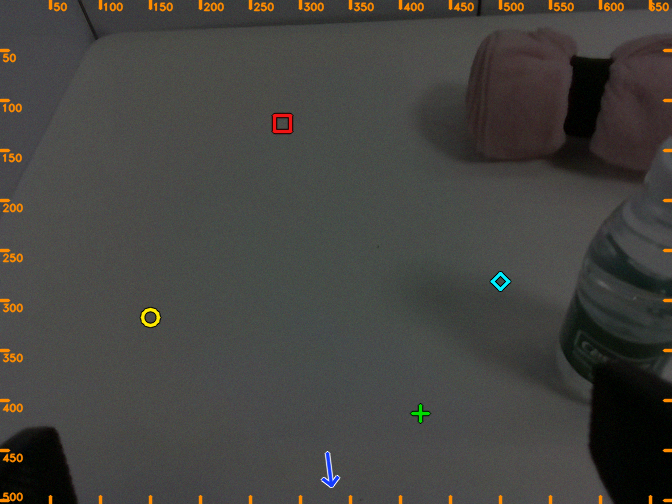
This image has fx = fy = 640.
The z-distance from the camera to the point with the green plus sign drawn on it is 407 mm.
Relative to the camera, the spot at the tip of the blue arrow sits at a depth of 383 mm.
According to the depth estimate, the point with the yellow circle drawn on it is 478 mm from the camera.
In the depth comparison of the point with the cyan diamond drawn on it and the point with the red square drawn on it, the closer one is the point with the cyan diamond drawn on it.
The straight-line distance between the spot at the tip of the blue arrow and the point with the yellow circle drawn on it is 188 mm.
